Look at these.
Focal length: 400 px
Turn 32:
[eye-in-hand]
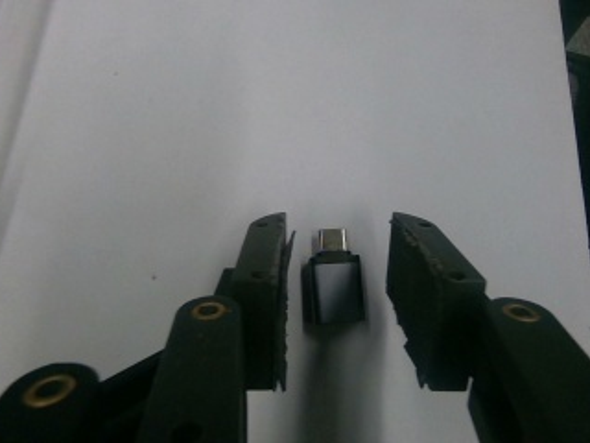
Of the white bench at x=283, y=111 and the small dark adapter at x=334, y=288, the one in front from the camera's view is the small dark adapter.
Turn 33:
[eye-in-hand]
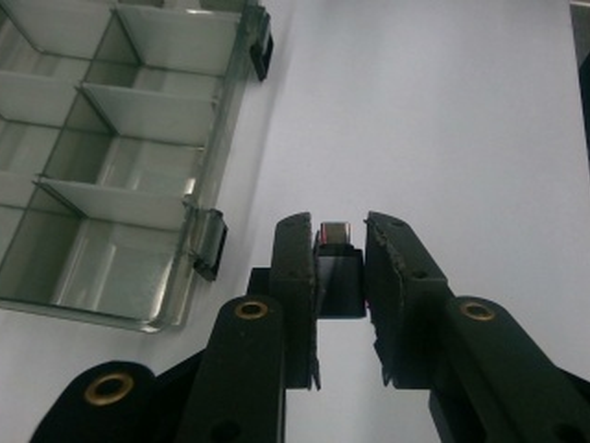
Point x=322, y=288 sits 9.0 centimetres from the camera.
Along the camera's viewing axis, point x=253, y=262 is 19.6 centimetres out.
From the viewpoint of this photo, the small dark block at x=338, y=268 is 9.1 centimetres away.
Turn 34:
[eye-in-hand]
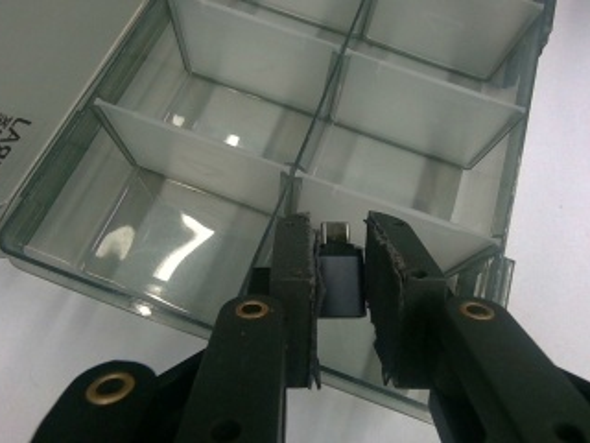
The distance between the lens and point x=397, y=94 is 14.2 centimetres.
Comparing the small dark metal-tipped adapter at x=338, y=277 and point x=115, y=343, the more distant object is point x=115, y=343.
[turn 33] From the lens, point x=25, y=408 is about 17.3 centimetres away.
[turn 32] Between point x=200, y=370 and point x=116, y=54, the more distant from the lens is point x=116, y=54.
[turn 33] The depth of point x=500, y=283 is 19.4 centimetres.
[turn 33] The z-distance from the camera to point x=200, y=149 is 21.6 centimetres.
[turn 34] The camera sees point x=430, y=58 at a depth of 18.1 centimetres.
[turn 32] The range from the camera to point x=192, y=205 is 12.0 centimetres.
